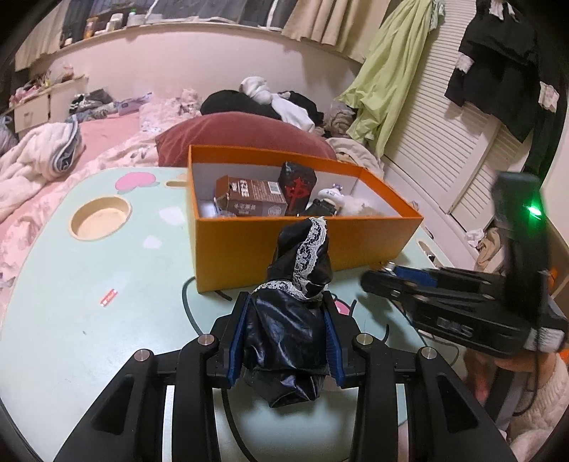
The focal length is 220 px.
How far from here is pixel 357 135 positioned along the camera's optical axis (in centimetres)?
98.9

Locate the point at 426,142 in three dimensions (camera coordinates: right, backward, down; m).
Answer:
(0.648, -0.765, -0.451)

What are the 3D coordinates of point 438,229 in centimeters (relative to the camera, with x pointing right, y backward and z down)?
(64.2, -74.8, -5.2)

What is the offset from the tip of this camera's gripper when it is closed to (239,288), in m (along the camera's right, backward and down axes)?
(-0.034, -0.035, 0.002)

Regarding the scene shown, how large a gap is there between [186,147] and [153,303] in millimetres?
253

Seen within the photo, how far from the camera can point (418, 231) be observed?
35.1cm

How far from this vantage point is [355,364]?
0.215ft

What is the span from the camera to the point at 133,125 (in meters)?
0.745

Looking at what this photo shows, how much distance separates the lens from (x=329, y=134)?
118.7cm

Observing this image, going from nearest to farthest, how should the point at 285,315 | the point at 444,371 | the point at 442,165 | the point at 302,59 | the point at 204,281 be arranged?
the point at 444,371 → the point at 285,315 → the point at 204,281 → the point at 442,165 → the point at 302,59

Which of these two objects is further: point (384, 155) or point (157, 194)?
point (384, 155)

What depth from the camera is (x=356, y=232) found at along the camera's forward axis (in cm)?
17.5

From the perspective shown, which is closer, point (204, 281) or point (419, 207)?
point (204, 281)

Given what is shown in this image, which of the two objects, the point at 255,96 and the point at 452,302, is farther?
the point at 255,96

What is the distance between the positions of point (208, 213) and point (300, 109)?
1.022 m

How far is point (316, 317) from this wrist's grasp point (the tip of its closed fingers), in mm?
39

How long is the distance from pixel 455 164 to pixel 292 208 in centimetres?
84.7

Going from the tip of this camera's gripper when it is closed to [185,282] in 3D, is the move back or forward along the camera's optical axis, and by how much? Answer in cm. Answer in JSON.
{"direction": "forward", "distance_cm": 2.4}

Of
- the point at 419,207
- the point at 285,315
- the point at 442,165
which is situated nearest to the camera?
the point at 285,315

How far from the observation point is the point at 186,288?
0.494 ft

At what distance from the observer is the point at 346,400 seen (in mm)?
116

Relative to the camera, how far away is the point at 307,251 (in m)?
0.098

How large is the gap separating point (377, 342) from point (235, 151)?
0.697 feet

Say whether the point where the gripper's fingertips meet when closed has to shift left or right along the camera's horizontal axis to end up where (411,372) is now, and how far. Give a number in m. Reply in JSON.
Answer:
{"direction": "right", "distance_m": 0.047}

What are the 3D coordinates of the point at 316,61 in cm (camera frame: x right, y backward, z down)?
(20.1, -102.2, -113.3)

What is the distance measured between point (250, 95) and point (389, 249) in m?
1.024

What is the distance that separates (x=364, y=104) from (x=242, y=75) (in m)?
0.738
